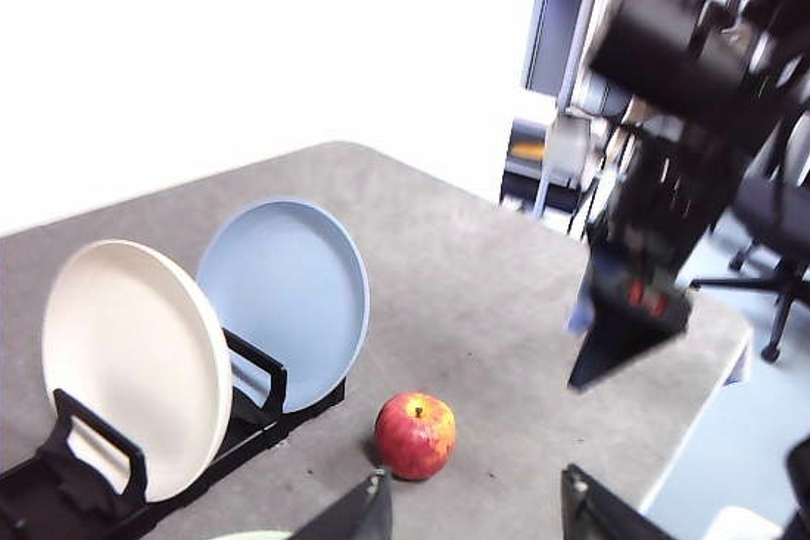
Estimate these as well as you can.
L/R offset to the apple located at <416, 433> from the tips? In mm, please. Left by 53 millimeters
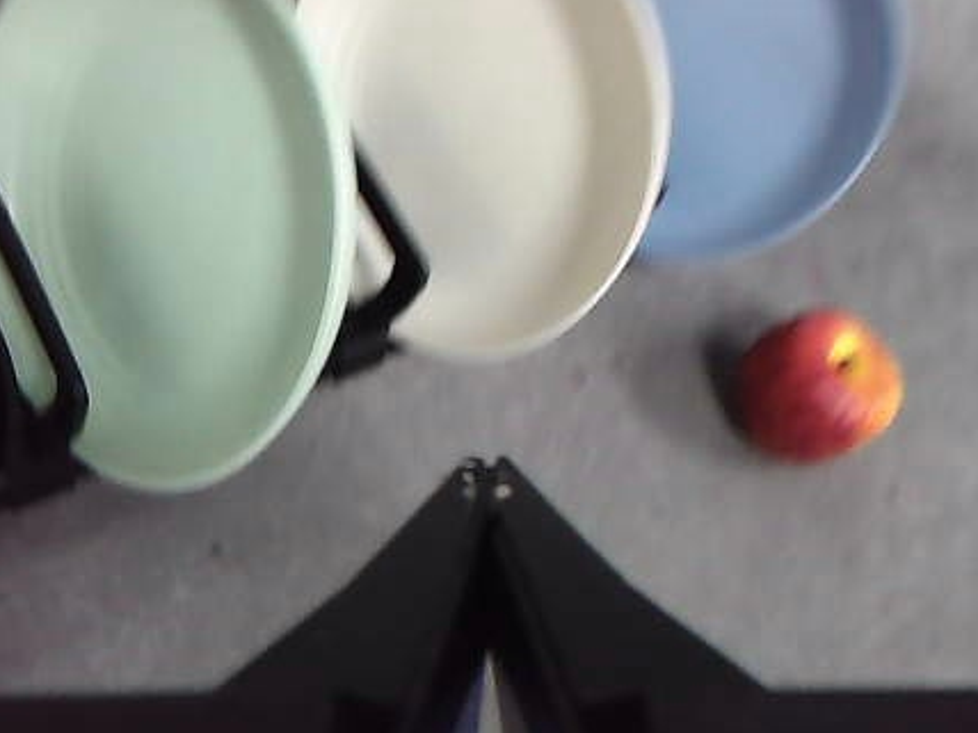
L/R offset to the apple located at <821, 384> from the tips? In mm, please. Right by 157 millimeters
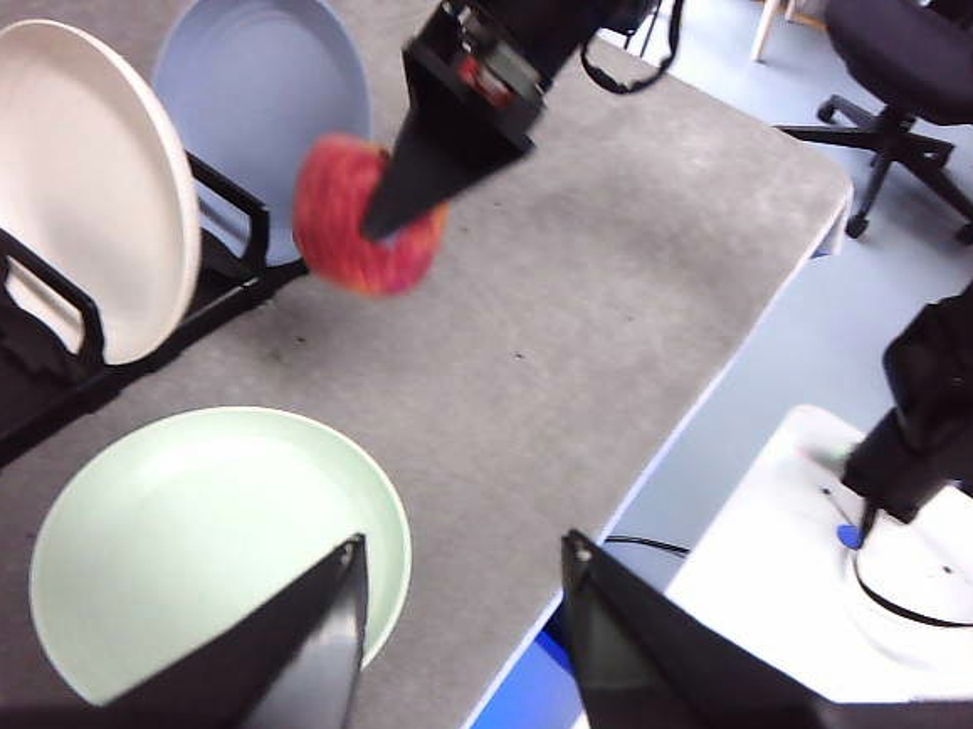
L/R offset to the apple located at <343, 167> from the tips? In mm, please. Left by 59 millimeters
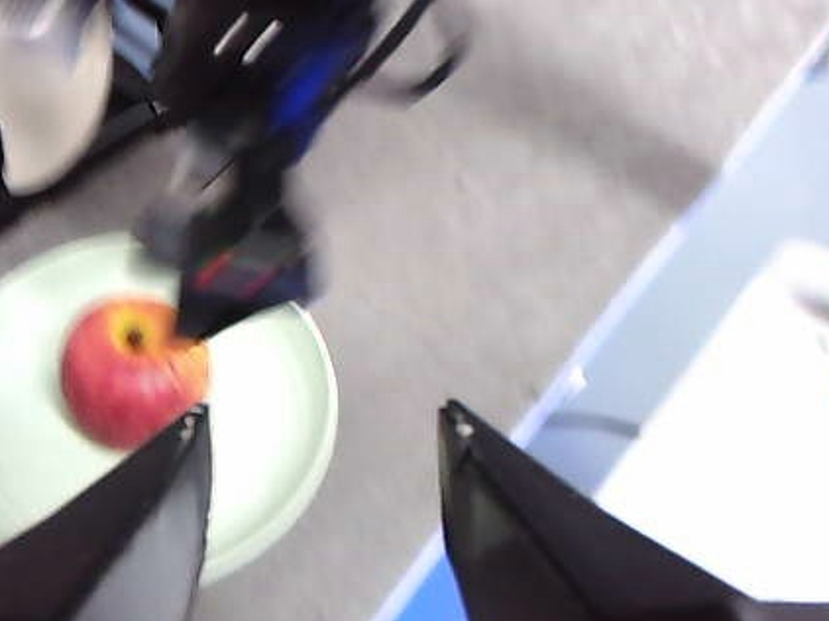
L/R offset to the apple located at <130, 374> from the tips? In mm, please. Left by 96 millimeters
